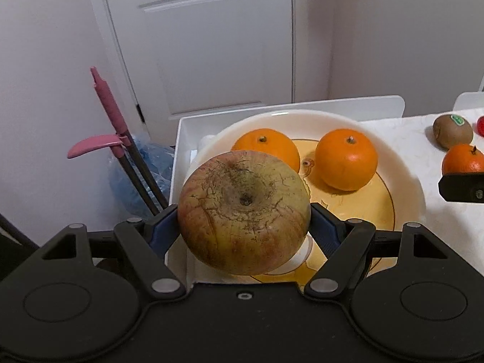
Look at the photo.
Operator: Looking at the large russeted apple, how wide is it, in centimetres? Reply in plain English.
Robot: Around 6.4 cm, I'd say.
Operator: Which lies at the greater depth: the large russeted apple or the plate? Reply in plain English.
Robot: My answer is the plate.
